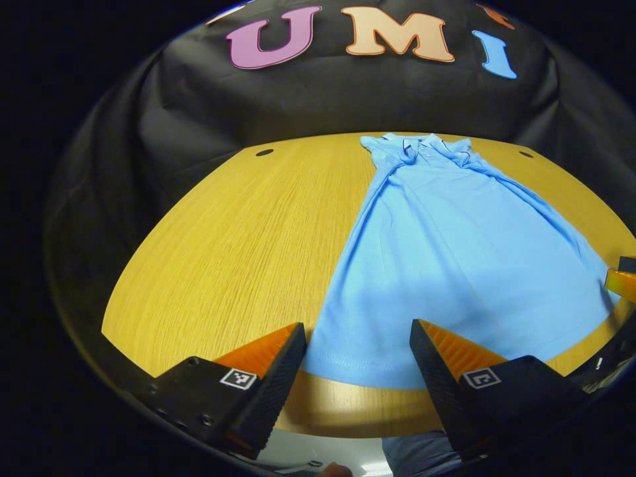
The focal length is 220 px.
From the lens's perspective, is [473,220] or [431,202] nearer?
[473,220]

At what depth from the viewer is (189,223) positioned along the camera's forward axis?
320 millimetres

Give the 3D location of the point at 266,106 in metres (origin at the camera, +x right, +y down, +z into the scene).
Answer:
(-0.184, -0.457, 0.526)

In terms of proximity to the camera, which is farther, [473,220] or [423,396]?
[473,220]

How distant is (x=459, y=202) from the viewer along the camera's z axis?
0.758 feet

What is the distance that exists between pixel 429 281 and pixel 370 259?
60 millimetres

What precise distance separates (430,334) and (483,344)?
0.186ft

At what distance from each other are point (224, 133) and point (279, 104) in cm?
21.9

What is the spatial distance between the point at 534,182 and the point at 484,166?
0.480 feet

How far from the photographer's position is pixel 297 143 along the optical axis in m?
0.569

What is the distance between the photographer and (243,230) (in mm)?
270

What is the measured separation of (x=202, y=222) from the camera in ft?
1.020

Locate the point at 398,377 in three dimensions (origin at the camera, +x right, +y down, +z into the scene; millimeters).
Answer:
(49, 109, 107)

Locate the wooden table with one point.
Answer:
[234,238]

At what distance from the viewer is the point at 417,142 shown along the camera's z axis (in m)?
0.404

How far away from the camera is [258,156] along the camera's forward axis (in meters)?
0.528

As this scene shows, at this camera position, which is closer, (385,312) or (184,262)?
(385,312)

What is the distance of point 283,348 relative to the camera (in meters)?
0.110
